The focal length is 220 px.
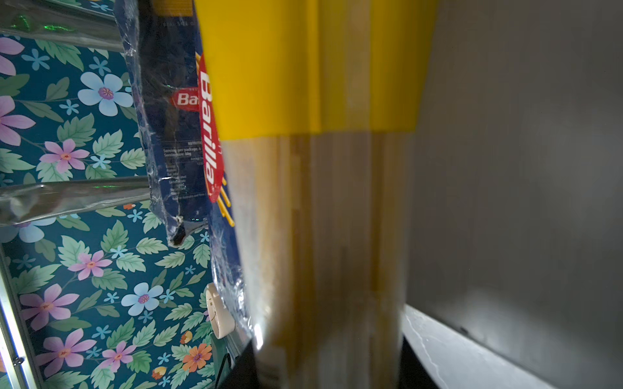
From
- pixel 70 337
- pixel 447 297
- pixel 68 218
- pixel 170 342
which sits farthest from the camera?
pixel 170 342

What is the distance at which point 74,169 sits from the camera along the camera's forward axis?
49.2 cm

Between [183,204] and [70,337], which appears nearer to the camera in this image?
[183,204]

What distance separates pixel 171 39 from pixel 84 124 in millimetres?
556

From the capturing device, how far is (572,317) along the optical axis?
103mm

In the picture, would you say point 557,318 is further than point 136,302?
No

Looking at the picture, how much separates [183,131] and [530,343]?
0.795ft

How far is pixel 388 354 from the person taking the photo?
61 mm

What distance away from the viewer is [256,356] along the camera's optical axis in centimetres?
6.3

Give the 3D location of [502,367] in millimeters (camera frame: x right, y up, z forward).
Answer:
(101, -97, 125)

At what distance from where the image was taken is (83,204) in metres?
0.237

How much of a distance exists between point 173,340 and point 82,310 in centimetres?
25.1

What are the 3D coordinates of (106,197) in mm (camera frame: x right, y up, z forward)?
(-249, -10, 246)

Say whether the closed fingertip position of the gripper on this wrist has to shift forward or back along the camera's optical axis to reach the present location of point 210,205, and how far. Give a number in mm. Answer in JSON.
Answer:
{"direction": "forward", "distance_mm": 54}

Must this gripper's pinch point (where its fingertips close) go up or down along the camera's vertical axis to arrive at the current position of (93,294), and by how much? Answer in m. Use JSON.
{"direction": "down", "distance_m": 0.200}

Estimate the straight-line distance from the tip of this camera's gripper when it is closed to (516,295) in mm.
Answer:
106

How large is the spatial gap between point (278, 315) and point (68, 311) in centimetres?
80.6

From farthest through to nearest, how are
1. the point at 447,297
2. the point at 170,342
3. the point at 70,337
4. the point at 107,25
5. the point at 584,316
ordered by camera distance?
1. the point at 170,342
2. the point at 70,337
3. the point at 107,25
4. the point at 447,297
5. the point at 584,316

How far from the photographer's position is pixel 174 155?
5.96 inches

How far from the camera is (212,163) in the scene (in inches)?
5.38

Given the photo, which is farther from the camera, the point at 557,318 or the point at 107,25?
the point at 107,25

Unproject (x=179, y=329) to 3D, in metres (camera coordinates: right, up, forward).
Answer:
(-0.466, -0.422, 0.691)

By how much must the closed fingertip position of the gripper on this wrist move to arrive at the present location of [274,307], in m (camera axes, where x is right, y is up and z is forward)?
(-0.012, 0.022, -0.039)

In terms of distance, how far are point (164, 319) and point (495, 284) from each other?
858 mm

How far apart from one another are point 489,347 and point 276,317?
14.5 centimetres

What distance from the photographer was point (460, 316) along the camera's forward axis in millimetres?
140

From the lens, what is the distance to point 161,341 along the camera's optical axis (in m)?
0.662
